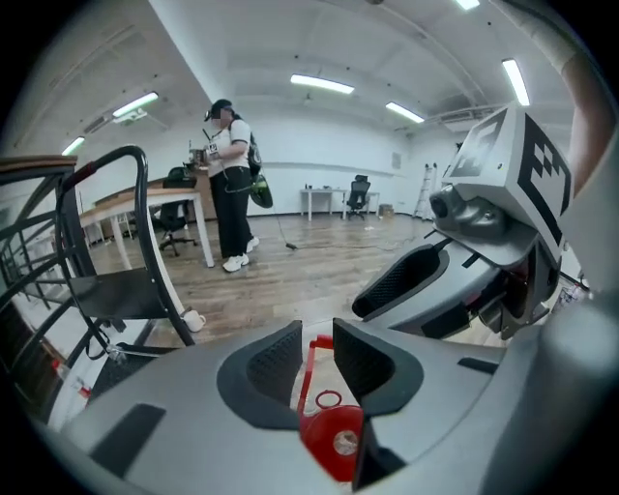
1. Quick sanity check: pixel (302, 223) more than 2 m out from the camera? True or false?
true
2. Quick sanity check: the person at (230, 183) more than 0.58 m out from the camera? True or false?
true
3. Quick sanity check: pixel (302, 224) more than 7 m out from the camera? True or false?
false
4. Quick sanity check: pixel (197, 231) more than 5.4 m out from the camera? True or false?
false
5. Quick sanity check: pixel (331, 127) more than 5.8 m out from the camera? True or false?
false
6. Quick sanity check: pixel (239, 228) more than 0.5 m out from the camera? True or false?
true
7. Would you say pixel (275, 196) sits under 2 m away from the camera? True or false?
false
